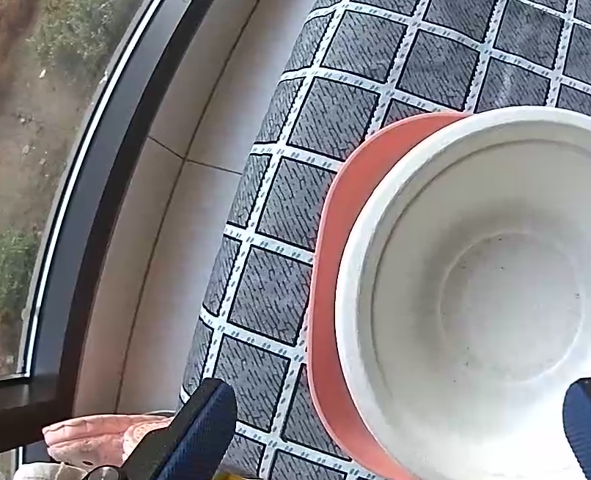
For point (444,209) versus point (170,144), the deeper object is point (170,144).
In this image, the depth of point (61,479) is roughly 0.340 meters.
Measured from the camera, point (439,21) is 0.197 meters away.
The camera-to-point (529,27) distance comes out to 0.191 meters.
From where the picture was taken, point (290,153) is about 0.203 meters away.
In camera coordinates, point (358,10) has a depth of 0.206 meters.
